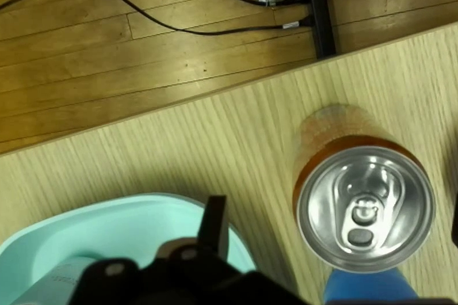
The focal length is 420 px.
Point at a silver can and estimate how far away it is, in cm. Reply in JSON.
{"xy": [364, 200], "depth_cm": 16.2}
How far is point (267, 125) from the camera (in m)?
0.267
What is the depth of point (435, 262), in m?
0.282
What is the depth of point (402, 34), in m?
0.910
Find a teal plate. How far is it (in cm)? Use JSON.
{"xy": [118, 228], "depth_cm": 28.9}
